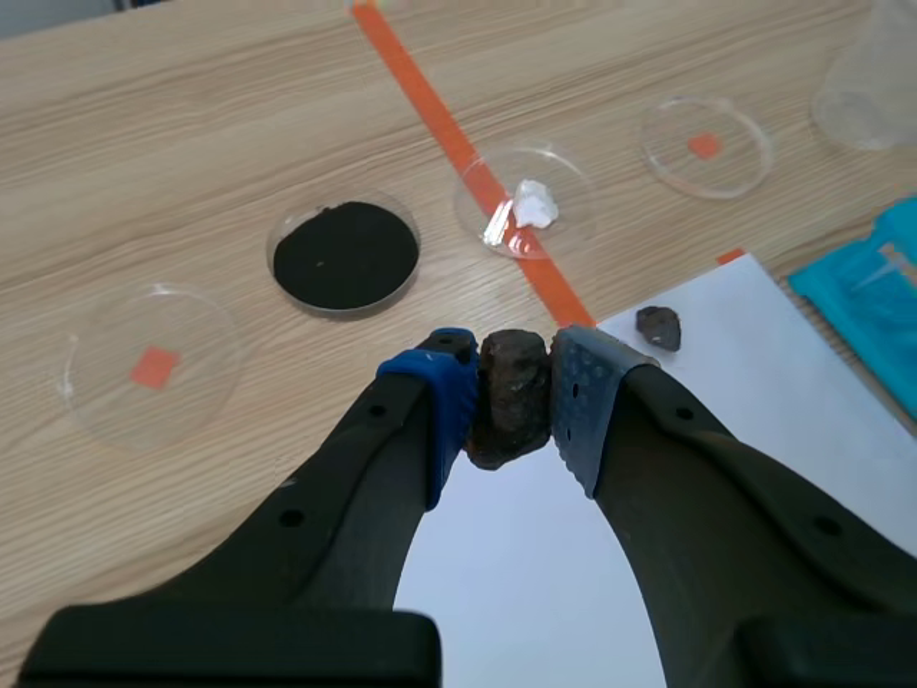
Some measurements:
How far away from the viewer does the worktop seen at (171, 144) sit, in inches? Roughly is fine. Reply in plain English.
=> The camera sees the worktop seen at (171, 144) at a depth of 14 inches.
What's the depth of the dark mineral seen at (507, 410) in this frame, in inches? Roughly is fine. Reply in plain English.
=> The dark mineral seen at (507, 410) has a depth from the camera of 5 inches.
